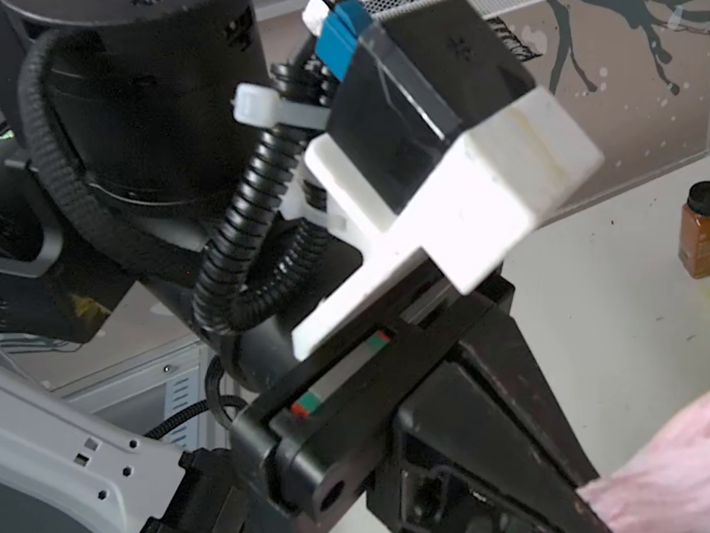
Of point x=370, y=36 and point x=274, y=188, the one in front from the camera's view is point x=370, y=36.
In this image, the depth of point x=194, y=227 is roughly 18.7 cm.
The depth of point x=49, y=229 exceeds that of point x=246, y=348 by 4.1 cm.
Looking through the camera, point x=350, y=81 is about 10.7 cm away.
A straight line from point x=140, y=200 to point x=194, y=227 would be 1.6 cm long.
